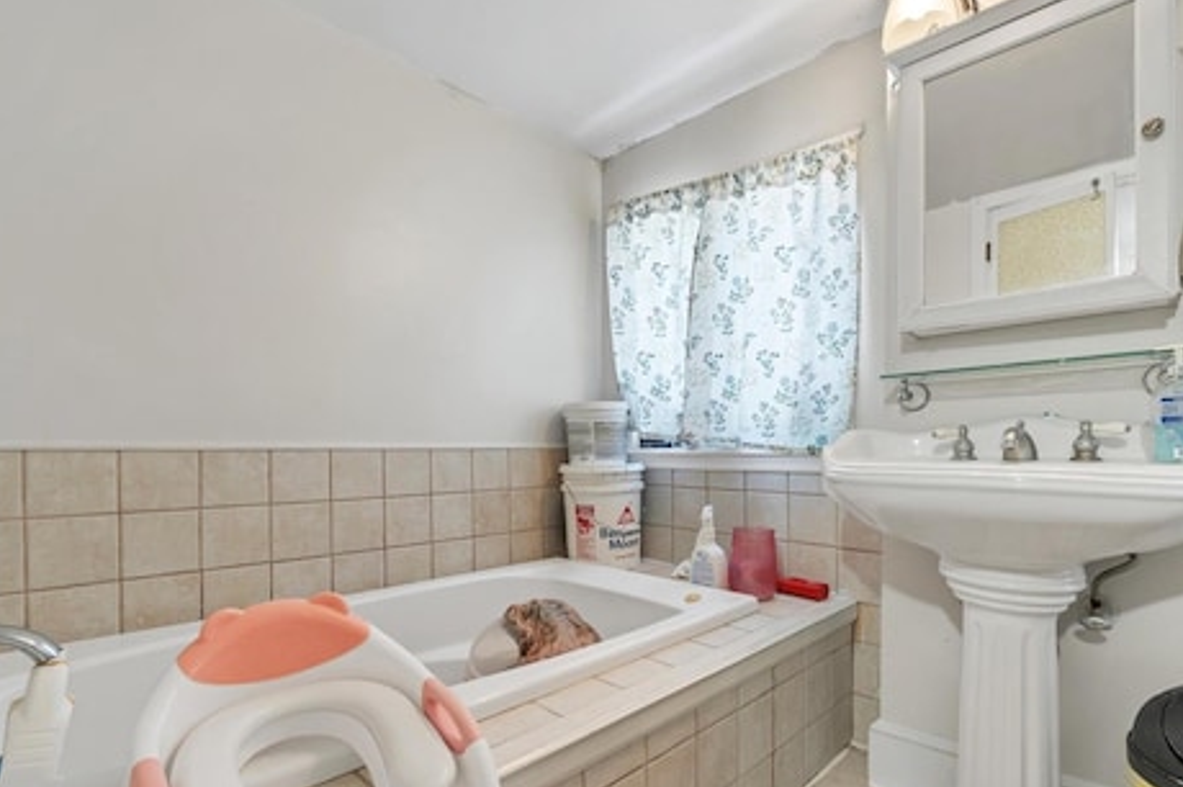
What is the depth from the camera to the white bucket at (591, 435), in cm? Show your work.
Opposite edges: (564, 431), (630, 431)
True size across the view ≈ 22.3 cm
Size in pixels = 630 − 564 = 66 px
Focal length ≈ 580 px
Depth = focal length × true size / size in pixels = 580 × 22.3 / 66 = 196.0 cm
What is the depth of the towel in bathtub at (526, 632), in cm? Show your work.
Opposite edges: (467, 669), (599, 633)
True size across the view ≈ 30.8 cm
Size in pixels = √((599 − 467)² + (669 − 633)²) = 137 px
Depth = focal length × true size / size in pixels = 580 × 30.8 / 137 = 130.4 cm
